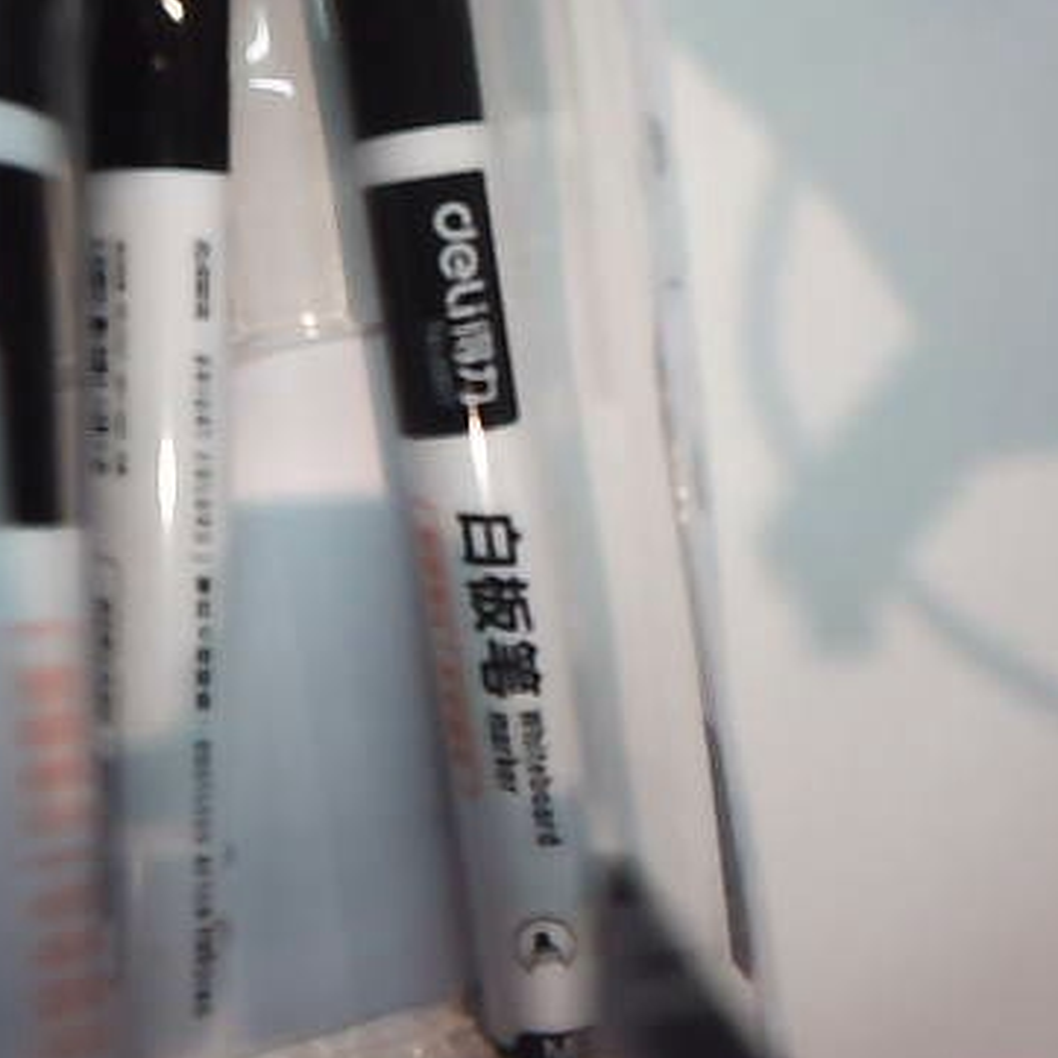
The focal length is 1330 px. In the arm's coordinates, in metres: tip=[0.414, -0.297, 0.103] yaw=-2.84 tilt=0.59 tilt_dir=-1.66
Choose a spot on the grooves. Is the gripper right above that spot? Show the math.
Grooves: pixel (271, 294)
Where the gripper would land: (169, 750)
Gap right in the picture ~ 0.011 m
Gap up in the picture ~ 0.048 m
Picture right, in the arm's axes = (cos(yaw), sin(yaw)) = (cos(-2.84), sin(-2.84)) = (-0.955, -0.297)
Picture up, in the arm's axes = (-sin(yaw), cos(yaw)) = (0.297, -0.955)
Move = gap right * picture right + gap up * picture up = 0.011 * (-0.955, -0.297) + 0.048 * (0.297, -0.955) = (0.004, -0.049) m
Goal = tip + move = (0.414, -0.297) + (0.004, -0.049) = (0.418, -0.346) m
Distance to move = sqrt(0.004**2 + (-0.049)**2) = 0.049 m
Lined up (within 0.02 m)? 0.049 >= 0.02, so no
